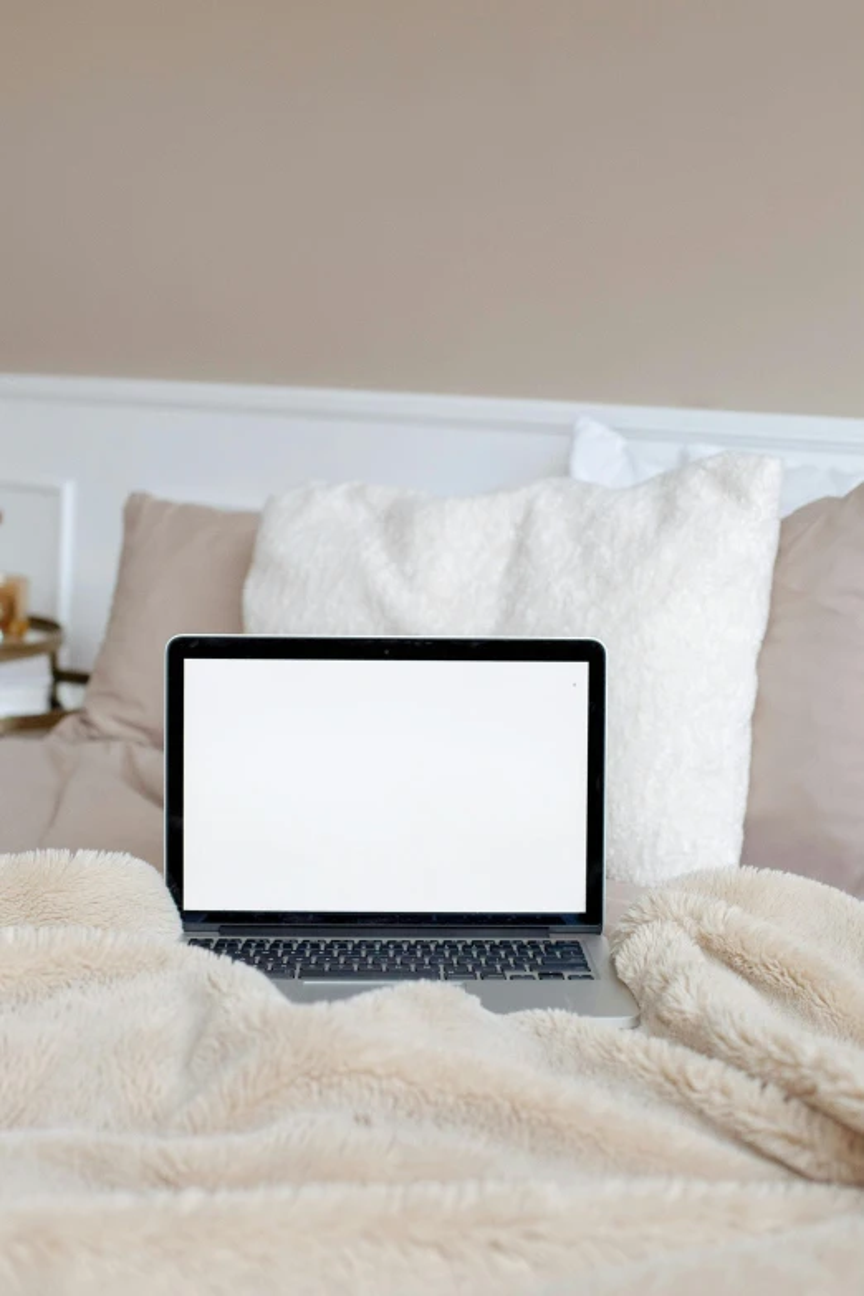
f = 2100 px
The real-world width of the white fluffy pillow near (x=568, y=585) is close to 0.43 meters.
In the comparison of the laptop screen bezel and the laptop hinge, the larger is the laptop screen bezel.
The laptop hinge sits 1.51 meters from the camera.
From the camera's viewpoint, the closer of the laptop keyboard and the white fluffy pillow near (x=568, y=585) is the laptop keyboard.
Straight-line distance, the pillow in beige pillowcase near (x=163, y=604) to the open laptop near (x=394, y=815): 0.53 meters.
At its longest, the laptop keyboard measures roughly 0.27 meters.
